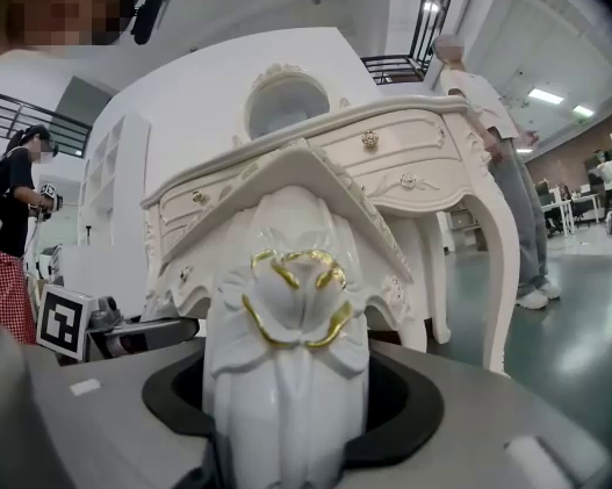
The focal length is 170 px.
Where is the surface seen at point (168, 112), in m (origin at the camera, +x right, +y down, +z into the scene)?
(-1.082, -1.091, 0.974)

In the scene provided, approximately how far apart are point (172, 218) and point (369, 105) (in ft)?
1.758

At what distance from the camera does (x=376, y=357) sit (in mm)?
70

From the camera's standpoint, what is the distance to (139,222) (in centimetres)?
93.6

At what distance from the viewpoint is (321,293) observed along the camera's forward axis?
69 mm

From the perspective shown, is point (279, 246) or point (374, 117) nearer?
point (279, 246)

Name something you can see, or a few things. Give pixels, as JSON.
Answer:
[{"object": "person", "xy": [504, 178]}]

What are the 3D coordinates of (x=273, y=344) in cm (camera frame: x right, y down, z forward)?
(-1.2, 3.8, 6.0)

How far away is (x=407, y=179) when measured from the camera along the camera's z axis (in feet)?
0.942

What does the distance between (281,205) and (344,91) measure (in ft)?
3.276

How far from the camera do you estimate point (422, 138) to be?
0.281 m

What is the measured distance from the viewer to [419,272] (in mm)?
667

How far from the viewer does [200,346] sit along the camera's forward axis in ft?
0.227

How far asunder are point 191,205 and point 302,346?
454 millimetres

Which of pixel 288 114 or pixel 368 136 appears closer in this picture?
pixel 368 136

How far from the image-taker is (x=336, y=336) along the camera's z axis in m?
0.065

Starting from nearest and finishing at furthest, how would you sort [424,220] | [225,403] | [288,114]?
[225,403] → [424,220] → [288,114]

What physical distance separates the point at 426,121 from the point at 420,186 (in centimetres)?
14.9
